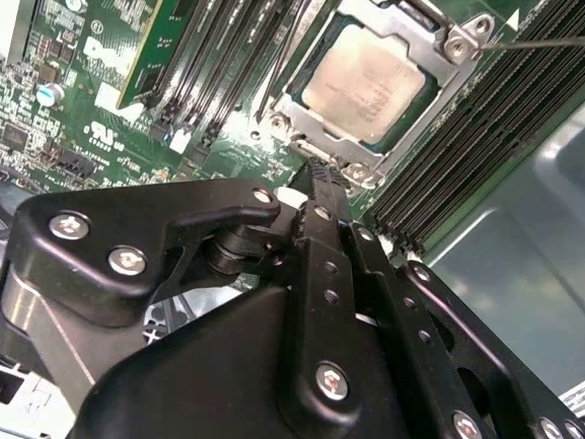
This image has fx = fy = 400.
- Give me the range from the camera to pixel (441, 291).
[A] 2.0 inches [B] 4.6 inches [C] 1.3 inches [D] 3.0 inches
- [B]
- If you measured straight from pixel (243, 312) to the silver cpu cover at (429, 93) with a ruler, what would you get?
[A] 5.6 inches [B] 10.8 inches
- [A]
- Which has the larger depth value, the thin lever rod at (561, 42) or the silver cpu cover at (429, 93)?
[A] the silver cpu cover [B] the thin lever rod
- [A]
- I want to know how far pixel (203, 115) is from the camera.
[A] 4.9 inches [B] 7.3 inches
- [B]
